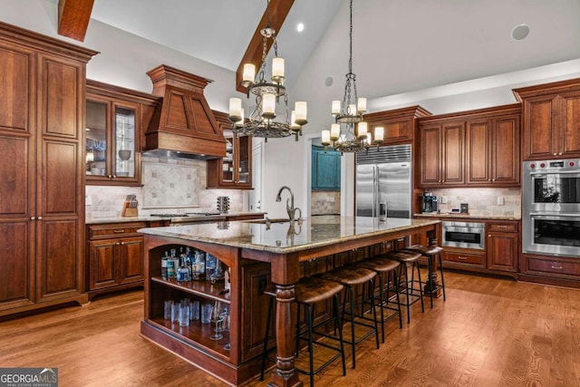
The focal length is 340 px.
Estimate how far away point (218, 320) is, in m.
2.627
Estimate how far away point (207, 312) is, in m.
2.807
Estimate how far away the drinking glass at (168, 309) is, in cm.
287.7
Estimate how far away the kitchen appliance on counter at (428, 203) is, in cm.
608.8
